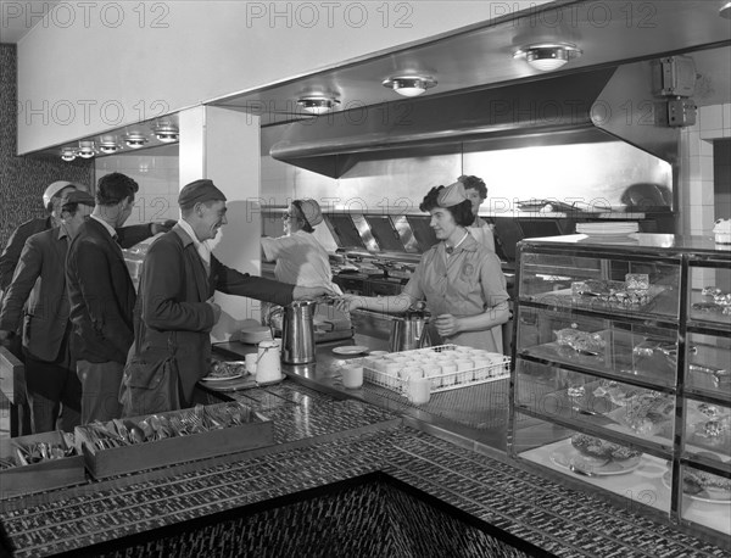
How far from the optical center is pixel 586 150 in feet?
18.4

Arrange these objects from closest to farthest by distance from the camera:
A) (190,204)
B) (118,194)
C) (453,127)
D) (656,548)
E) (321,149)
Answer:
(656,548), (190,204), (118,194), (453,127), (321,149)

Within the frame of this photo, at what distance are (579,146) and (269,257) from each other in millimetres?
2546

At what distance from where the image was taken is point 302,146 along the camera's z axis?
7.78m

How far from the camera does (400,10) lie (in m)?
2.86

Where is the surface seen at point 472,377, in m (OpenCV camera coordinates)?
(0.44, 0.41, 3.10)

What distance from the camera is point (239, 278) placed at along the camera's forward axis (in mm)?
4027

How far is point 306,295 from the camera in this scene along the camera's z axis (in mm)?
3881

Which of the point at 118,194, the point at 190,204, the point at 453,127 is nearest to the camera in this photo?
the point at 190,204

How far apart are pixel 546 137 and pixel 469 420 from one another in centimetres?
380

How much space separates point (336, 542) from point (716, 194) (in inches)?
203

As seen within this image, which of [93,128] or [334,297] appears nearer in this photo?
[334,297]

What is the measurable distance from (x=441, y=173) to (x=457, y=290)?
9.89 ft

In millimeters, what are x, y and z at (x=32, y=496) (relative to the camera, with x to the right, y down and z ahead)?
(-917, 598, 2041)

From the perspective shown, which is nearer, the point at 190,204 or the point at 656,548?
the point at 656,548

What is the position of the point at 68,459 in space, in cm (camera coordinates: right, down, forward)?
(-85, 52, 213)

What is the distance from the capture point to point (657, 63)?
206 inches

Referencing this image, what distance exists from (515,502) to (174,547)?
89 cm

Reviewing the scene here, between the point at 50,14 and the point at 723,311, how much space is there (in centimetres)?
712

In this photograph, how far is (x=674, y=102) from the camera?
17.9 feet

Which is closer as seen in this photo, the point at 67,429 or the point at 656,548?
the point at 656,548

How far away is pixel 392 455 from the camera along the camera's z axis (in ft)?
7.75

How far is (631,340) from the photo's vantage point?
1.98 m
